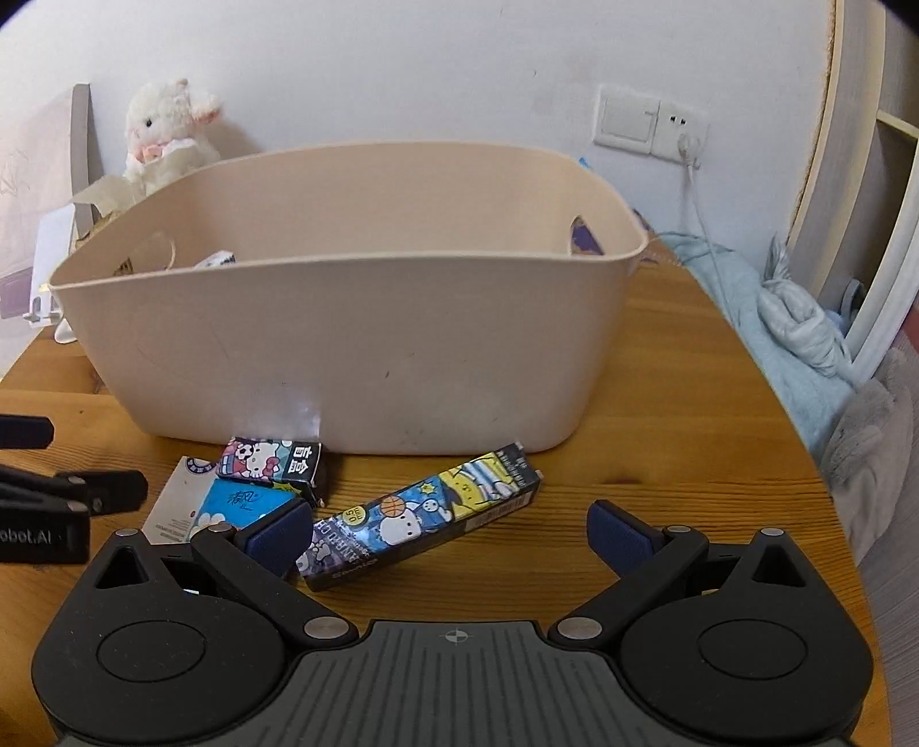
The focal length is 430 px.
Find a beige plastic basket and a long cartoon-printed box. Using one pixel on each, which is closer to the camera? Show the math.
Beige plastic basket: pixel (356, 345), depth ~ 14.9 cm
Long cartoon-printed box: pixel (425, 512), depth ~ 17.1 cm
Comparison: 14.9 < 17.1
Closer: beige plastic basket
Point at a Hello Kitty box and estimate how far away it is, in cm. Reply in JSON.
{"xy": [270, 463], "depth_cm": 18.4}
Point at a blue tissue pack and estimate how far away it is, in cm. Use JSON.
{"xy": [242, 509], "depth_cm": 16.8}
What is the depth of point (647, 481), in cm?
21.1
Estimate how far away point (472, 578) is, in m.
0.173
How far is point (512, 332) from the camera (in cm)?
14.9
